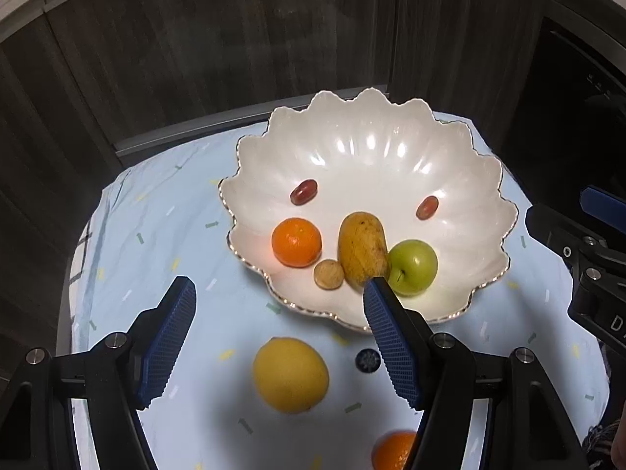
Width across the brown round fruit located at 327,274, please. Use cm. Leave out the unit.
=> 2.7
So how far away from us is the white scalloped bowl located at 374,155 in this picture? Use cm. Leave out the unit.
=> 35.0
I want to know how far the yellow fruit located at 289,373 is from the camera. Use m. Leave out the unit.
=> 0.185
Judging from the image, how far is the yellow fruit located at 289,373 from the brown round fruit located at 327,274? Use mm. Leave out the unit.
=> 93
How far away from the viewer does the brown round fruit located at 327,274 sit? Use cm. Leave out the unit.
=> 24.9
